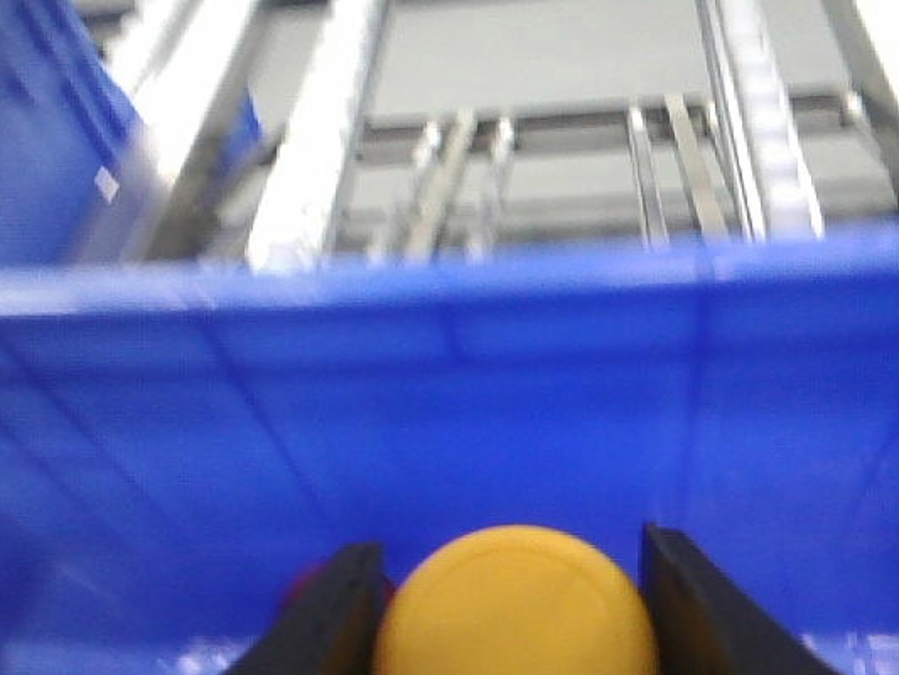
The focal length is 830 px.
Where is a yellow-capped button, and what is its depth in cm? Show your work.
Pixel: (518, 657)
Endpoints: (375, 661), (656, 661)
Apparent size = 656 - 375 = 281 px
Actual size ≈ 3.4 cm
Depth = focal length · actual size / apparent size = 830 · 3.4 / 281 = 10.0 cm
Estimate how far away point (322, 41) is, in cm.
64.7
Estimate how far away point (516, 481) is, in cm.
30.1
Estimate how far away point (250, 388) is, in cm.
26.1
